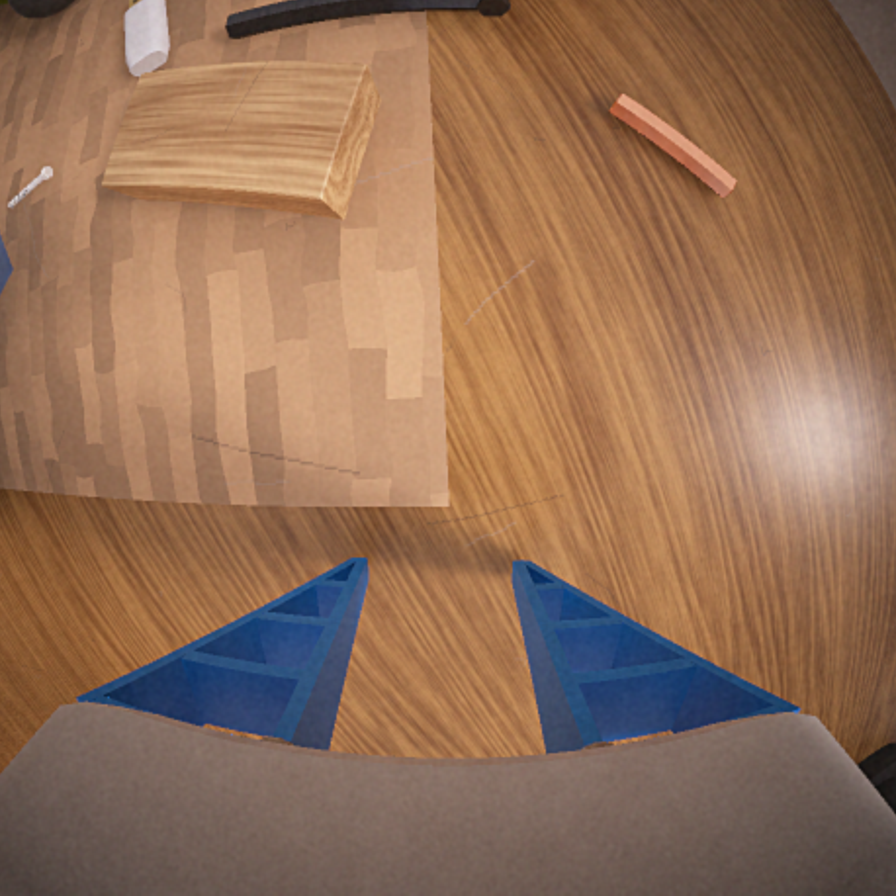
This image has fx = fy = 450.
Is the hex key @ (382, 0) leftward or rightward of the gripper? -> left
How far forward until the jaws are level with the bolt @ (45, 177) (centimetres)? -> 0.8 cm
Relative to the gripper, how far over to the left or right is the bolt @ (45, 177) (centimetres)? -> left by 14.4 cm
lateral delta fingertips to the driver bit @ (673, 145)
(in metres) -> right by 0.060 m
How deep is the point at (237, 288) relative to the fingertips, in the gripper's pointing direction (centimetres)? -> 0.6 cm
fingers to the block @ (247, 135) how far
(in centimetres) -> 12.1 cm
